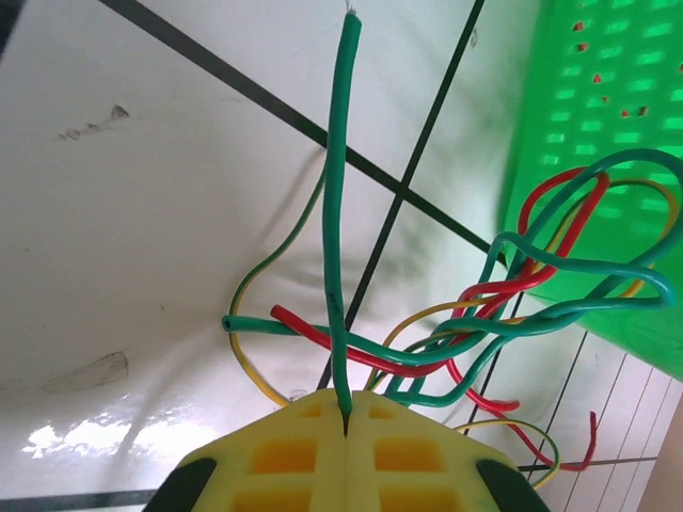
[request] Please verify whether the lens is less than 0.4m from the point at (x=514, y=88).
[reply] Yes.
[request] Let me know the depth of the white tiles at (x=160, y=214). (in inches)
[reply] 3.5in.
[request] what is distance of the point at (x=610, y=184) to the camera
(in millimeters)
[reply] The depth is 127mm.
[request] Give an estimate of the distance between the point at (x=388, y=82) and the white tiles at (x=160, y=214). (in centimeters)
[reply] It's about 7.3cm.
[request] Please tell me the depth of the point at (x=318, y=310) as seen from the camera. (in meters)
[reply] 0.123m.
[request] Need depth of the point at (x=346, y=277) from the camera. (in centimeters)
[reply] 12.7cm.
